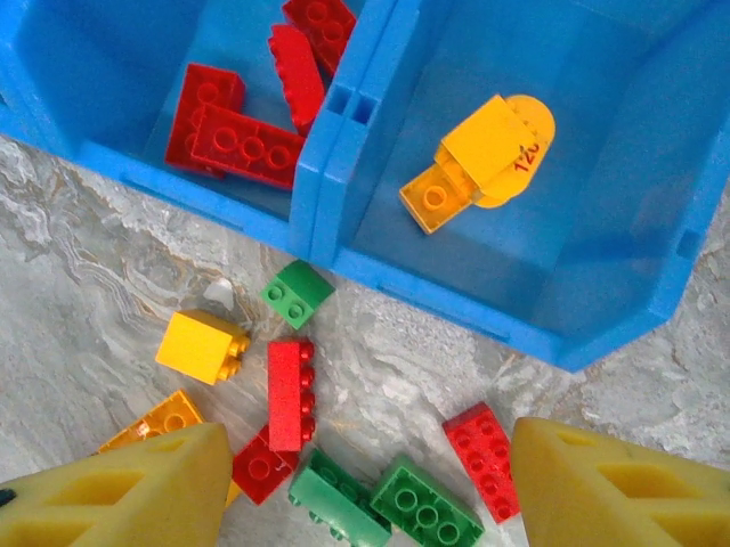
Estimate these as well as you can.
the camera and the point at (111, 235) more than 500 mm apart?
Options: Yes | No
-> No
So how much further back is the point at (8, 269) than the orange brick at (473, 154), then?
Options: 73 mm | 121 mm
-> 73 mm
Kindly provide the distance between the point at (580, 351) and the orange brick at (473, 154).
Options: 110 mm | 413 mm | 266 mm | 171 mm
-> 110 mm
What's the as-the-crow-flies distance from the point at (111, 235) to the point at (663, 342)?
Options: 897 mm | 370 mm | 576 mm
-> 370 mm
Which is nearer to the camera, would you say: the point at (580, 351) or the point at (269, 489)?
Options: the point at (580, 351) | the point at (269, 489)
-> the point at (580, 351)
